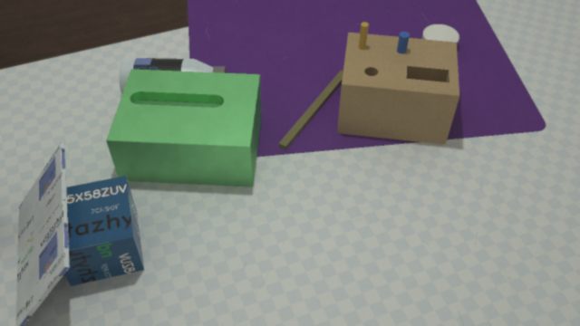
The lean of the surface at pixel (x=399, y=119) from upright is 0°.
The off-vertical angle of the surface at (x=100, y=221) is 90°.
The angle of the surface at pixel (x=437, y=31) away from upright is 90°.
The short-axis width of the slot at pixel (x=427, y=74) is 2 centimeters.
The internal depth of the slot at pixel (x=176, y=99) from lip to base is 1 centimeter.
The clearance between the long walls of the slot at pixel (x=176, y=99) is 2 centimeters.
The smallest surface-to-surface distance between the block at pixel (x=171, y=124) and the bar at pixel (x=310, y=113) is 2 centimeters.
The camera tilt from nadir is 41°.
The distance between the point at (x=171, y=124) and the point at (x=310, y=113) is 16 centimeters.
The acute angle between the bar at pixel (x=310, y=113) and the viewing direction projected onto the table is 31°.
